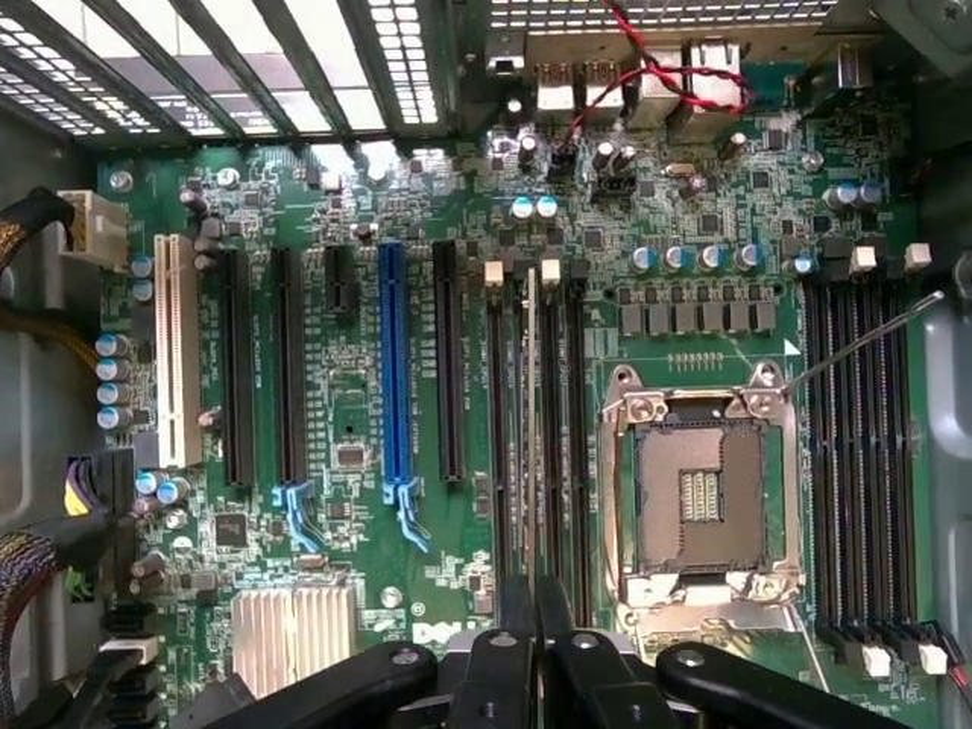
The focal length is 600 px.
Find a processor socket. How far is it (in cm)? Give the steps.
Pixel: (702, 494)
Edge pixels: (697, 390), (704, 627)
Apparent size = sqrt((704 - 697)^2 + (627 - 390)^2) = 237 px
Physical size ≈ 9.0 cm
Distance from the camera = focal length * physical size / apparent size = 600 * 9.0 / 237 = 22.8 cm
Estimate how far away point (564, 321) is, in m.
0.234
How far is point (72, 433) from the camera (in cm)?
22.3
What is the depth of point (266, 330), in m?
0.234
